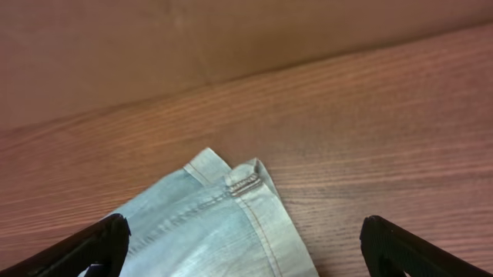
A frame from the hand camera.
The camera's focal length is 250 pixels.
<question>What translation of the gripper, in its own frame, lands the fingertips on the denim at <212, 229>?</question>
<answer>33 mm to the left, 120 mm down and 121 mm forward.</answer>
